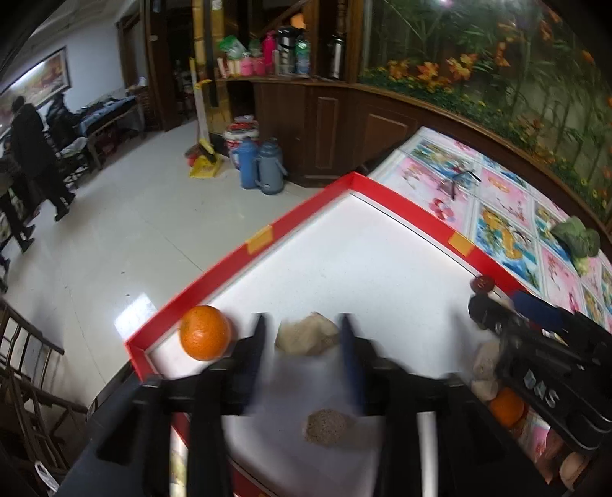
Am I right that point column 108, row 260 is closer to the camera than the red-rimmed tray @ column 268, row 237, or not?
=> Nope
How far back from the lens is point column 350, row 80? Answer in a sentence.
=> Its depth is about 103.4 centimetres.
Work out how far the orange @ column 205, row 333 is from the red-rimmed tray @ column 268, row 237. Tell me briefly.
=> Straight line: 9.0 centimetres.
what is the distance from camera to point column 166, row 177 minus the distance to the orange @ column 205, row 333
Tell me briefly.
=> 164.2 centimetres behind.
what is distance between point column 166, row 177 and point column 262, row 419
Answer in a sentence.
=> They're about 219.1 centimetres apart.
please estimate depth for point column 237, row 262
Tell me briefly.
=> Estimated at 17.0 centimetres.
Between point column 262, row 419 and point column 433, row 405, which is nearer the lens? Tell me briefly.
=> Going with point column 433, row 405.
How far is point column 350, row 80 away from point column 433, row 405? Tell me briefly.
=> Estimated: 145.1 centimetres.
